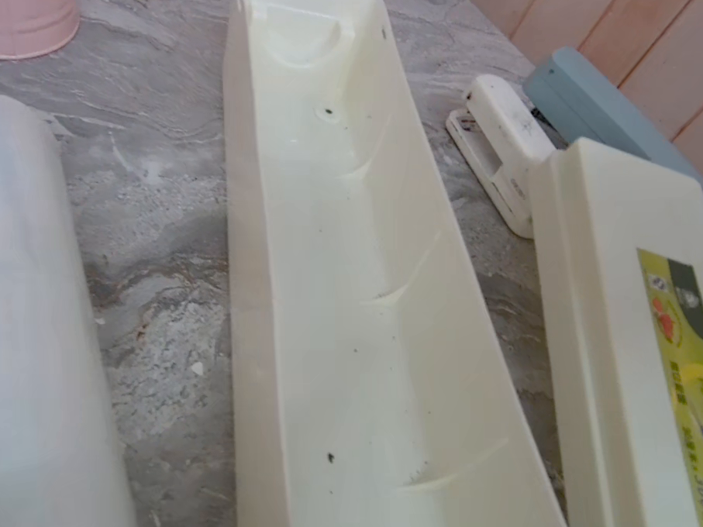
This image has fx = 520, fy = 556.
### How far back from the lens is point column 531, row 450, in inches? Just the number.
6.7

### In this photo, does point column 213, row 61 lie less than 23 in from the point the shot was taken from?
Yes.

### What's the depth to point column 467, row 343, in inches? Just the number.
8.0

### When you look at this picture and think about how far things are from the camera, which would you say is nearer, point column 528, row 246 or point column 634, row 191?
point column 634, row 191

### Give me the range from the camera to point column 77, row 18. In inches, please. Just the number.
12.1

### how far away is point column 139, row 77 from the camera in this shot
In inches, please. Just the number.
11.9

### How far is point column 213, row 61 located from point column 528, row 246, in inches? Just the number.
8.9

